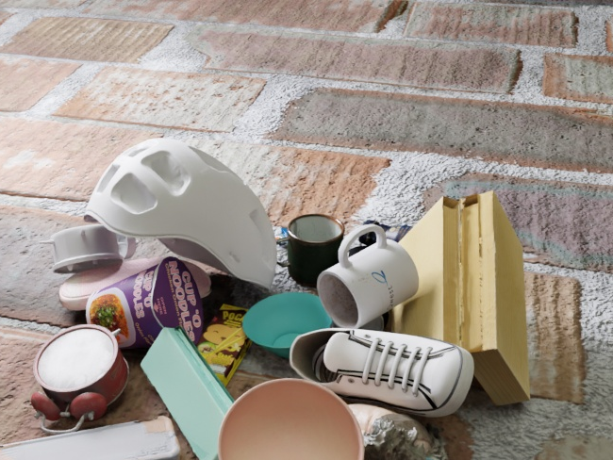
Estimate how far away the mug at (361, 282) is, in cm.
108.1
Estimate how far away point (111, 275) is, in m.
1.23
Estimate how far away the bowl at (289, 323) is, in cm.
116.2
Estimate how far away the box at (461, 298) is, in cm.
109.9
